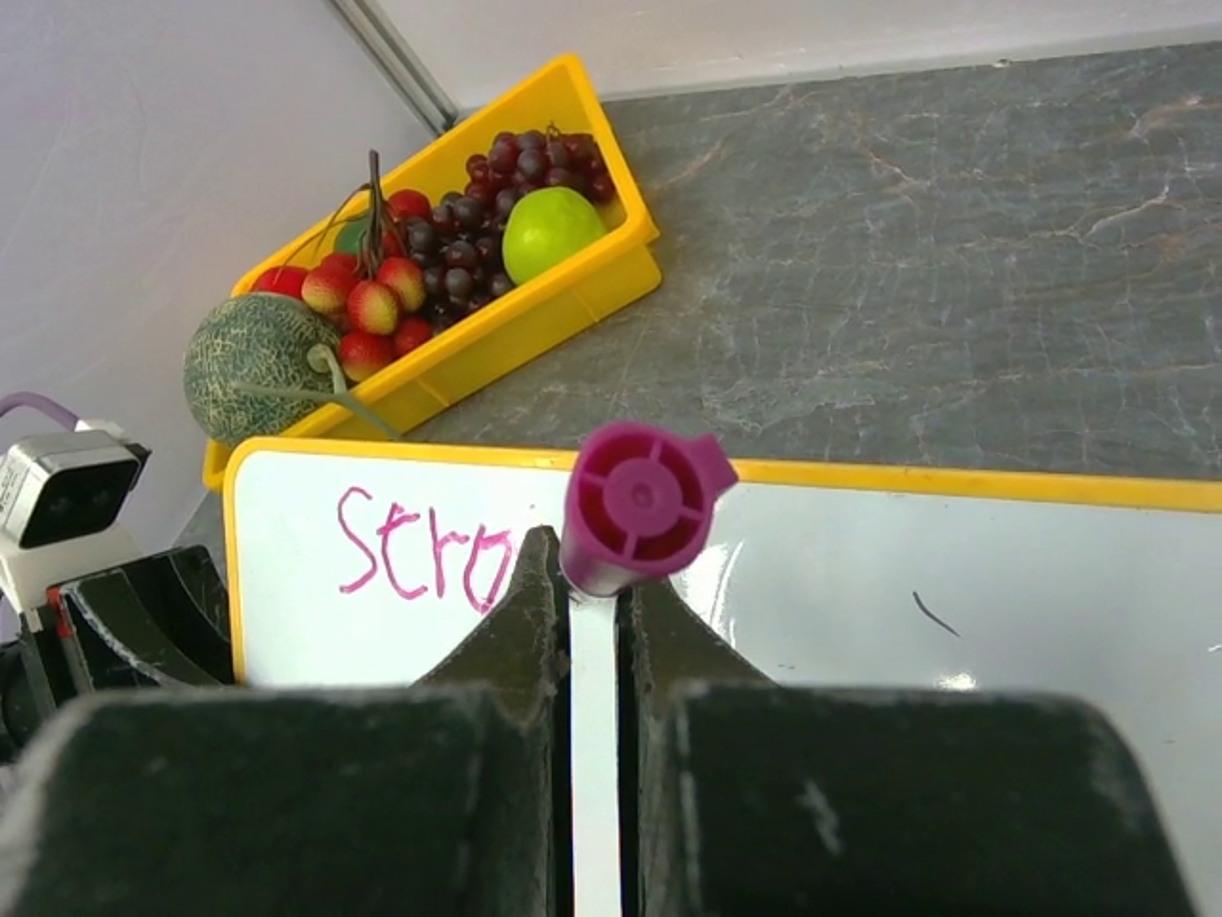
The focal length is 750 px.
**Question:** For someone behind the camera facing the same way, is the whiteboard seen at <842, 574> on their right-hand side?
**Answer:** yes

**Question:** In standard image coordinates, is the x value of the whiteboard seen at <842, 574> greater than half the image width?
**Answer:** yes

